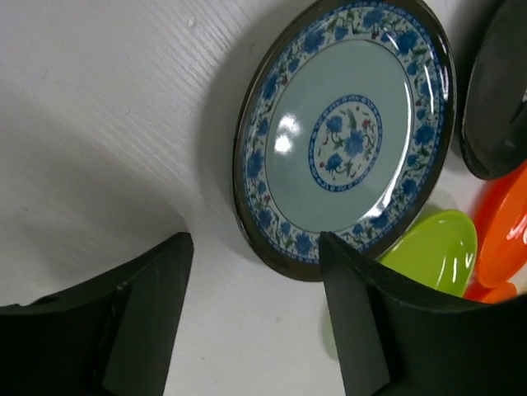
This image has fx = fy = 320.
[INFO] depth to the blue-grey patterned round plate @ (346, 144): 0.18 meters
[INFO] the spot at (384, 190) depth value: 0.21 meters
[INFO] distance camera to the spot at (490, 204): 0.28 meters
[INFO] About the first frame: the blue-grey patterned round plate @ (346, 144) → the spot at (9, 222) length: 0.15 meters
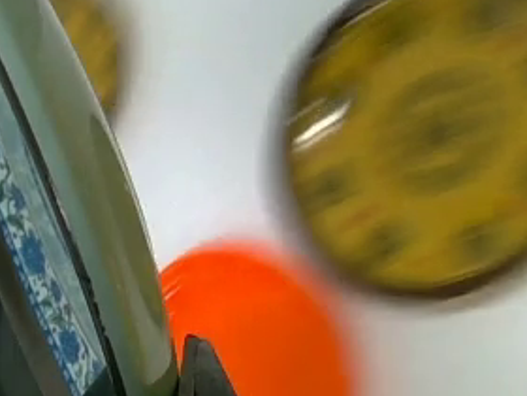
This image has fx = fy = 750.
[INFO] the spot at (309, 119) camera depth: 0.37 meters
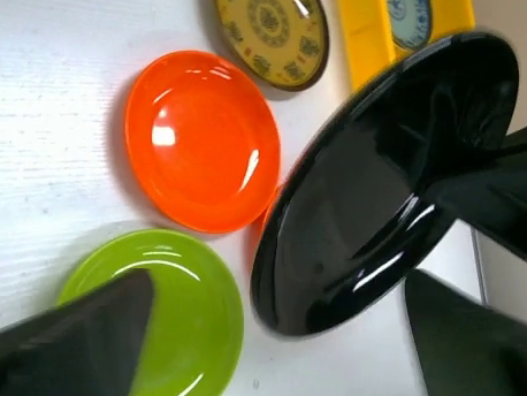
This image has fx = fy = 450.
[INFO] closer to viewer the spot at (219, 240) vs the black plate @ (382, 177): the black plate @ (382, 177)
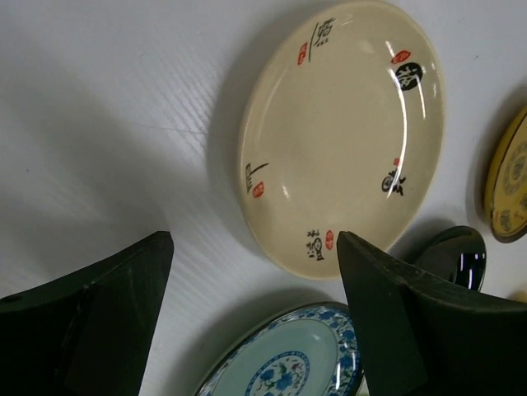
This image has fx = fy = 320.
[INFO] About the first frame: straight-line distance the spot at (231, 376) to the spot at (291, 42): 0.19 meters
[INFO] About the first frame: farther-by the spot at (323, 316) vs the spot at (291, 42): 0.10 meters
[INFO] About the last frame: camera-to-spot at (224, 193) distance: 0.16 meters
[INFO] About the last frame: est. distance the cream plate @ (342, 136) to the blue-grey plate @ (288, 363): 0.16 meters
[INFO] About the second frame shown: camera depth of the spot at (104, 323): 0.10 meters
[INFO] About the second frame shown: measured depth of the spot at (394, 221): 0.34 meters
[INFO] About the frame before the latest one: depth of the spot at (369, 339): 0.50 meters
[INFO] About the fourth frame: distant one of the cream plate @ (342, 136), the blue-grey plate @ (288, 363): the blue-grey plate
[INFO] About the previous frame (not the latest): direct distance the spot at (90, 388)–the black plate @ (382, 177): 0.15 meters
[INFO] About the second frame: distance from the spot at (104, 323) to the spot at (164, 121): 0.35 meters
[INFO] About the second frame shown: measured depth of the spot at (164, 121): 0.45 meters
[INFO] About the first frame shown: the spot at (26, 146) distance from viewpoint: 0.11 meters
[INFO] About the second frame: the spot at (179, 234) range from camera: 0.42 meters
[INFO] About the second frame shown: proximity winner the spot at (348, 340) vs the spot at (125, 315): the spot at (125, 315)
